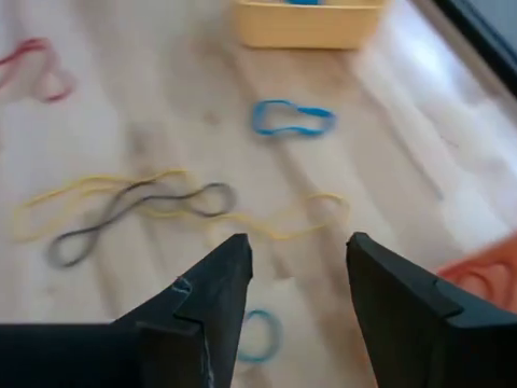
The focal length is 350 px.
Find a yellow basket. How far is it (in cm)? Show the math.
Position in the image: (335, 25)
Edges: (235, 24), (377, 24)
Span in pixels = 377 - 235 = 142 px
Actual span ≈ 12.8 cm
Depth = focal length * actual span / span in pixels = 350 * 12.8 / 142 = 31.5 cm
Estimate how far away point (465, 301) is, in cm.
6.6
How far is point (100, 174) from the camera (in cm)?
28.7
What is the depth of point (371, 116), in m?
0.32
